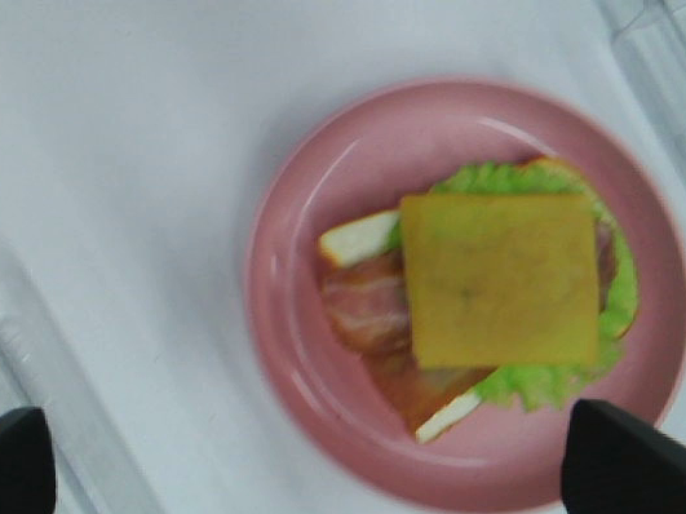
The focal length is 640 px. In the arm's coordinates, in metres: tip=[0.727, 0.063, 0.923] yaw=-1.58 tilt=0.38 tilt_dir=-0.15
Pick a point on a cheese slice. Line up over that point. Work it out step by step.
Cheese slice: at (501, 277)
Going straight down, the gripper lands at: (279, 354)
Gap right in the image ≈ 0.099 m
Gap up in the image ≈ 0.037 m
Image right, in the arm's axes = (cos(yaw), sin(yaw)) = (cos(-1.58), sin(-1.58)) = (-0.009, -1.000)
Image up, in the arm's axes = (-sin(yaw), cos(yaw)) = (1.000, -0.009)
Move = gap right × image right + gap up × image up = 0.099 × (-0.009, -1.000) + 0.037 × (1.000, -0.009) = (0.036, -0.099) m
New position = tip + move = (0.727, 0.063) + (0.036, -0.099) = (0.763, -0.036) m
Length of the move = √(0.036² + (-0.099)²) = 0.105 m
Already lined up (within 0.02 m)? 0.105 ≥ 0.02, so no
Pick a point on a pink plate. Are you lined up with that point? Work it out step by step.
Pink plate: at (407, 136)
Going straight down, the gripper lands at: (279, 354)
Gap right in the image ≈ 0.061 m
Gap up in the image ≈ 0.106 m
Image right, in the arm's axes = (cos(yaw), sin(yaw)) = (cos(-1.58), sin(-1.58)) = (-0.009, -1.000)
Image up, in the arm's axes = (-sin(yaw), cos(yaw)) = (1.000, -0.009)
Move = gap right × image right + gap up × image up = 0.061 × (-0.009, -1.000) + 0.106 × (1.000, -0.009) = (0.105, -0.062) m
New position = tip + move = (0.727, 0.063) + (0.105, -0.062) = (0.832, 0.001) m
Length of the move = √(0.105² + (-0.062)²) = 0.122 m
Lined up (within 0.02 m)? 0.122 ≥ 0.02, so no
